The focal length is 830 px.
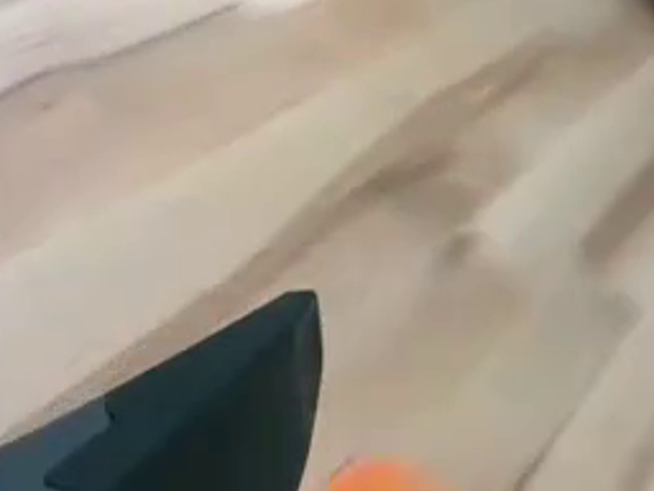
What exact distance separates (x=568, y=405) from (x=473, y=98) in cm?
16.9

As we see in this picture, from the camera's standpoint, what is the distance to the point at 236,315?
308 mm

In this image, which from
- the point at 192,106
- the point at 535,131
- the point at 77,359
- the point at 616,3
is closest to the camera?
the point at 77,359

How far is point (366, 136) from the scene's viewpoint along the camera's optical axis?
0.380m

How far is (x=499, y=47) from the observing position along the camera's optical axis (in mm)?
460

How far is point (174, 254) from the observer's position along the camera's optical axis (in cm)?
31.2

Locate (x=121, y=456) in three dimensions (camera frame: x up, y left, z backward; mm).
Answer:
(-16, 15, -70)

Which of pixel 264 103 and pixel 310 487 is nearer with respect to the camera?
pixel 310 487

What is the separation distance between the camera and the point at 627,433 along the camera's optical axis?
0.348 meters

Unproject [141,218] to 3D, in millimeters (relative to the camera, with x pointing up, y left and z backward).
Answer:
(10, 64, -314)

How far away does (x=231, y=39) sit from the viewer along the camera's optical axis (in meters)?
0.377

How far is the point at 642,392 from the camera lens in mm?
364

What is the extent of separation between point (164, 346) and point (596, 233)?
0.226m

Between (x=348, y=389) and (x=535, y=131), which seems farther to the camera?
(x=535, y=131)

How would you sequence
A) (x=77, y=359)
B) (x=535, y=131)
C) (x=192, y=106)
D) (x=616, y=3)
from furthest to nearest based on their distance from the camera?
(x=616, y=3) → (x=535, y=131) → (x=192, y=106) → (x=77, y=359)

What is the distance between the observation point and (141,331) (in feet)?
0.959

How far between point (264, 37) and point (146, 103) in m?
0.073

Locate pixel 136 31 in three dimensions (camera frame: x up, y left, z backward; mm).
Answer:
(89, 77, -358)

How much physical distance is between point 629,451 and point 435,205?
13.7 centimetres

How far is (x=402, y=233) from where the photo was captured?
14.12 inches

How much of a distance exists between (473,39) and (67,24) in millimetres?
213

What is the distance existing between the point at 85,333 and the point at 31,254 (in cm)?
3.2

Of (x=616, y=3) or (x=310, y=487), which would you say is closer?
(x=310, y=487)
